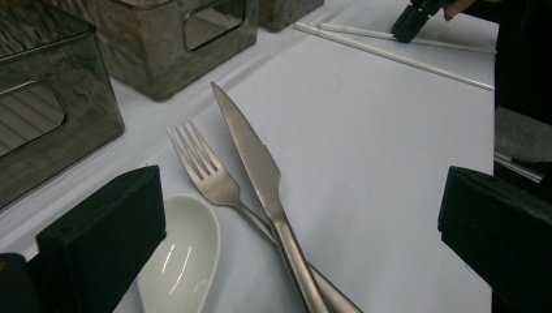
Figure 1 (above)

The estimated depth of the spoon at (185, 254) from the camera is 15.7 centimetres.
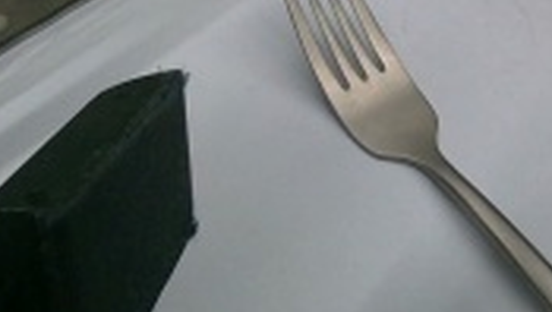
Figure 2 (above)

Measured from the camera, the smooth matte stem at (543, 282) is 14.7 centimetres away.
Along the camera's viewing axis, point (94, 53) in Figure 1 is 16.3 centimetres out.
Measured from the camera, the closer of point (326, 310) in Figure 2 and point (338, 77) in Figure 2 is point (326, 310) in Figure 2.
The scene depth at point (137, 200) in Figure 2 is 8.4 centimetres.
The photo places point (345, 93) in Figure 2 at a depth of 18.0 centimetres.
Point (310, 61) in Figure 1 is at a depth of 31.2 centimetres.
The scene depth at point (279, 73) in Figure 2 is 18.7 centimetres.
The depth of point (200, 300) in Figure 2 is 15.5 centimetres.
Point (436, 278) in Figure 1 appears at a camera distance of 16.7 centimetres.
